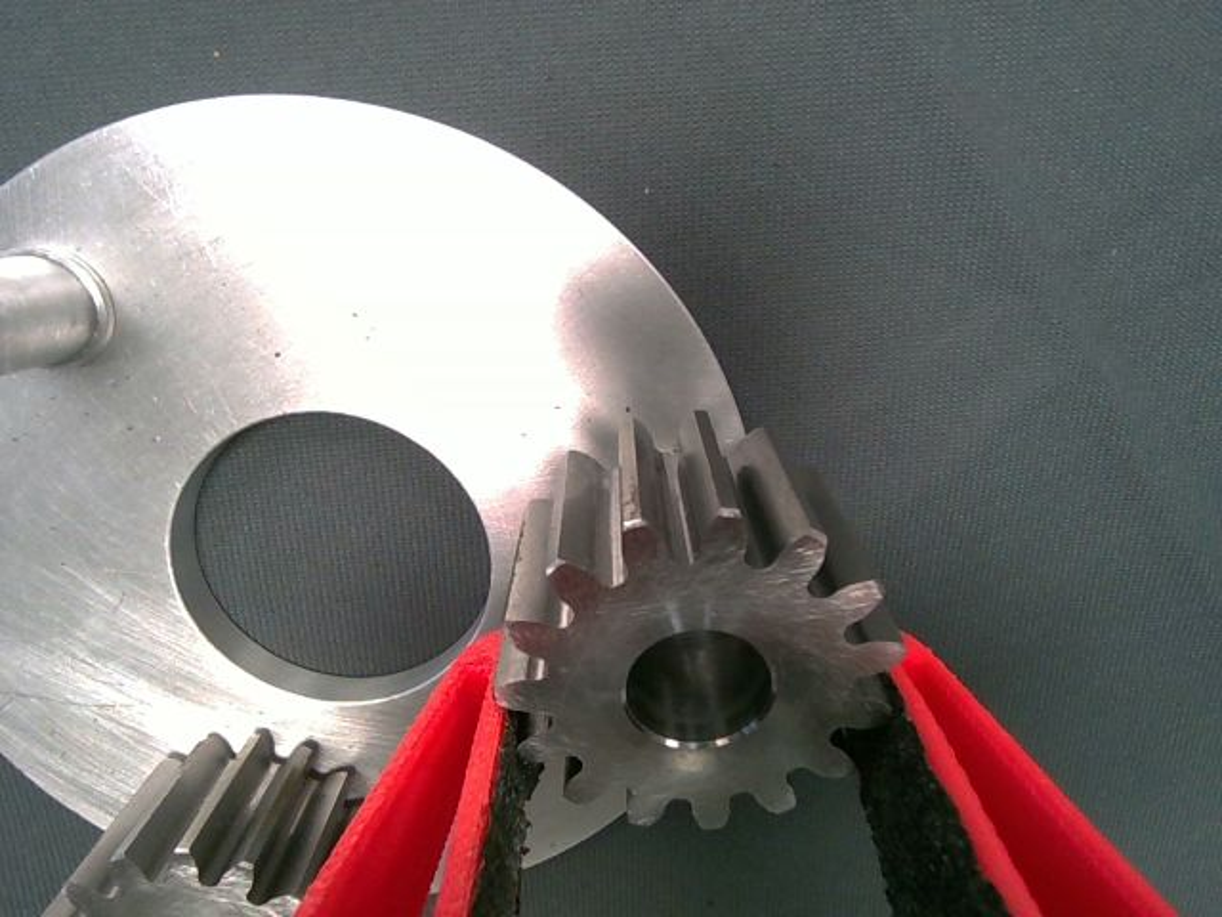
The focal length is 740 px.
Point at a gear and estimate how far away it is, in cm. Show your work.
Pixel: (680, 658)
Endpoints: (564, 484), (792, 790)
Size in pixels = sqrt((792 - 564)^2 + (790 - 484)^2) = 382 px
Actual size: about 4.3 cm
Depth = focal length * actual size / size in pixels = 740 * 4.3 / 382 = 8.3 cm
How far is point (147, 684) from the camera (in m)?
0.120
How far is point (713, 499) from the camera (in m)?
0.069
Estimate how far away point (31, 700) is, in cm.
11.9
